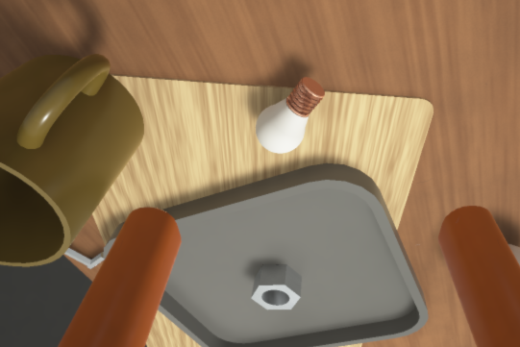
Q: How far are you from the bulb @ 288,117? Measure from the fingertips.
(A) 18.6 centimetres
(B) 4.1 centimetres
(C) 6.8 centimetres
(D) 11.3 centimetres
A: (D) 11.3 centimetres
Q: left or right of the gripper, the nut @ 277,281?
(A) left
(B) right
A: (A) left
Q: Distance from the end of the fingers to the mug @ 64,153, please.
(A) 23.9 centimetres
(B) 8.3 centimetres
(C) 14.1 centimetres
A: (C) 14.1 centimetres
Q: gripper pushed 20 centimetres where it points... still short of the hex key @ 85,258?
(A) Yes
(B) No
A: (B) No
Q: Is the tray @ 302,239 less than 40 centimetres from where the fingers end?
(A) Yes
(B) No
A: (A) Yes
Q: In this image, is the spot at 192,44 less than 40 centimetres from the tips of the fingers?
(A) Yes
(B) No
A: (A) Yes
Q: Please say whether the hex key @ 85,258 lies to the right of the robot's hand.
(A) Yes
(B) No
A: (B) No
